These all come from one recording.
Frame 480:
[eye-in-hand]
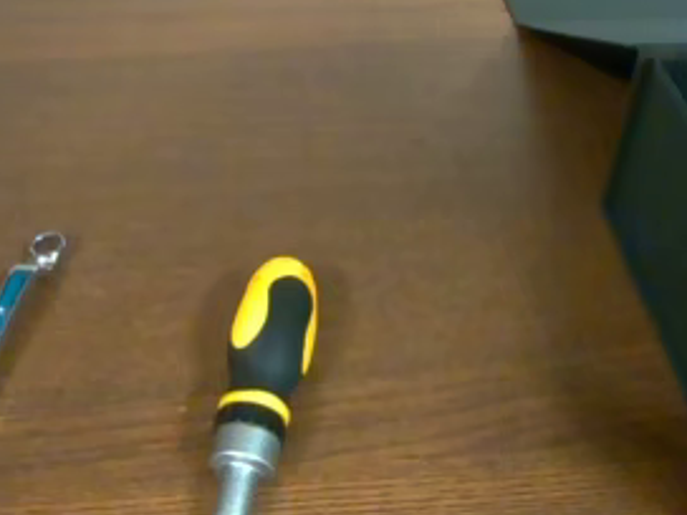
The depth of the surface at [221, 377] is thirty-one centimetres.
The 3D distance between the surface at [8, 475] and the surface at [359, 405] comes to twelve centimetres.
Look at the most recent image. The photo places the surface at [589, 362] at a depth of thirty-two centimetres.
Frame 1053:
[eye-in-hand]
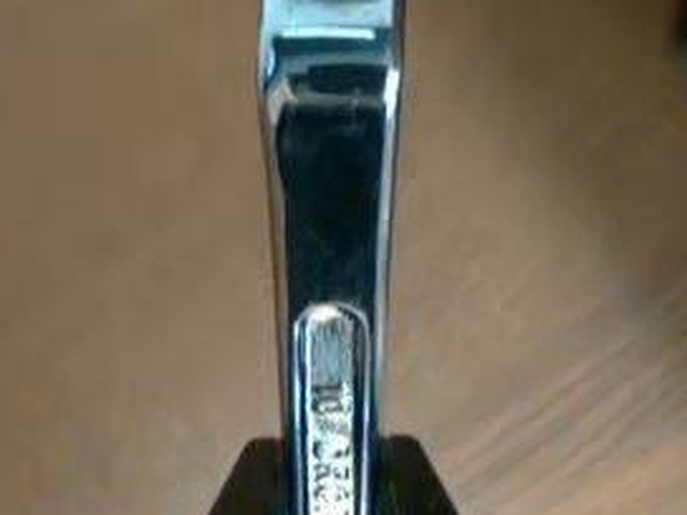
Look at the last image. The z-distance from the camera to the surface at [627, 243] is twenty-seven centimetres.
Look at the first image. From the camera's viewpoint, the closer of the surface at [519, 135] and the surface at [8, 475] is the surface at [8, 475].
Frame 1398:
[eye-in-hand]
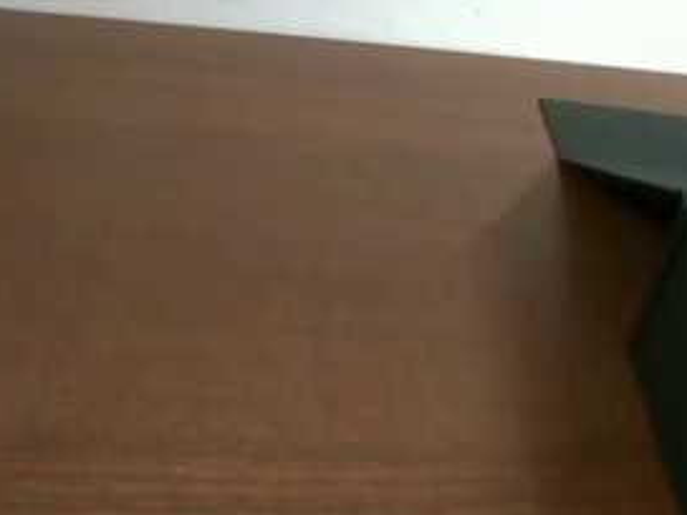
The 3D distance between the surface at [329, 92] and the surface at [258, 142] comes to eight centimetres.
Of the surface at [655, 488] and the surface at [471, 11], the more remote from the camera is the surface at [471, 11].
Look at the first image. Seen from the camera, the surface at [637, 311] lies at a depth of thirty-three centimetres.
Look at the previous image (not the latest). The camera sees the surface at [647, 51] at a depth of twenty-five centimetres.
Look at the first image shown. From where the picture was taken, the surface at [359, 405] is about thirty centimetres away.
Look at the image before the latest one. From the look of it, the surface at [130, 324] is twenty-nine centimetres from the camera.
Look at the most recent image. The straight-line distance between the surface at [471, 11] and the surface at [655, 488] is thirty-nine centimetres.
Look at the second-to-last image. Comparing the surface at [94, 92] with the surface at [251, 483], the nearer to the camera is the surface at [251, 483].
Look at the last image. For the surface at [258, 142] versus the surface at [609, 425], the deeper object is the surface at [258, 142].
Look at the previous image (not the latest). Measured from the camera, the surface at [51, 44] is twenty-seven centimetres away.
